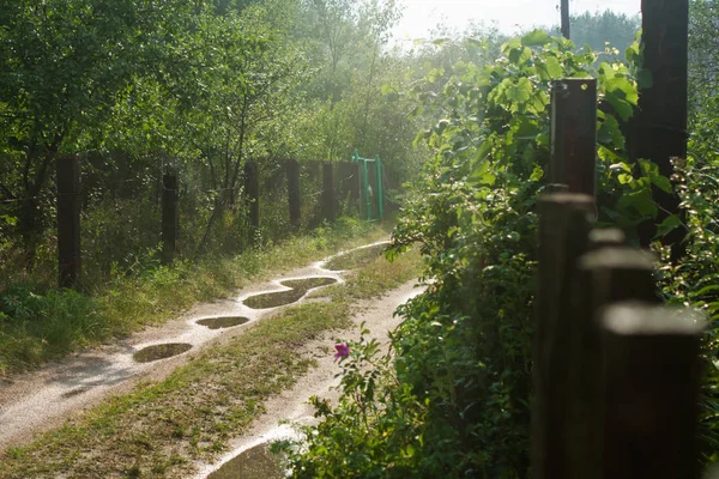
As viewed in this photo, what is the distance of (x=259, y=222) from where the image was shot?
52.3ft

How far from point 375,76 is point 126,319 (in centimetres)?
2042

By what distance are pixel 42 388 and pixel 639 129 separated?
518cm

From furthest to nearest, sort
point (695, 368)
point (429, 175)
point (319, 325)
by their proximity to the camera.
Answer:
point (319, 325)
point (429, 175)
point (695, 368)

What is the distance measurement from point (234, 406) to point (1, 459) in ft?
5.73

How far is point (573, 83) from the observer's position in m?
1.57

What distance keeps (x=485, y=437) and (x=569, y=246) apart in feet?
8.29

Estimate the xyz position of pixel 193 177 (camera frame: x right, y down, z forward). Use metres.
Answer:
(-3.18, -1.18, 15.70)

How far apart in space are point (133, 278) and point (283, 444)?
7052 millimetres

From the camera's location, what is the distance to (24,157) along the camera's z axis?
11.8m

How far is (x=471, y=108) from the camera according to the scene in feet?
15.2

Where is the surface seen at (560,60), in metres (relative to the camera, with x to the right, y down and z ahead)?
(1.00, -0.89, 4.07)

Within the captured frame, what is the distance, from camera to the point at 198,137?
13328 millimetres

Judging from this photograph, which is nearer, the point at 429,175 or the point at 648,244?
the point at 648,244

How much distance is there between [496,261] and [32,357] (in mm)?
5326

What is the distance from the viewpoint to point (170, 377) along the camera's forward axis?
6.83 metres

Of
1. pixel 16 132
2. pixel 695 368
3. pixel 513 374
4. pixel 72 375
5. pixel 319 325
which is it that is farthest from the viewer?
pixel 16 132

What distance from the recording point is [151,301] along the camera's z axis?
9953 millimetres

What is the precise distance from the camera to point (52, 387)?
688cm

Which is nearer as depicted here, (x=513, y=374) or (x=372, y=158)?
(x=513, y=374)

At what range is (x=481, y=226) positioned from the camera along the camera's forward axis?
3719 millimetres

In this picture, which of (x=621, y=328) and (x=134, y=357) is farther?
(x=134, y=357)

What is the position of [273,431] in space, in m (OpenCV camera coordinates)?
(-0.62, 1.40, 5.94)
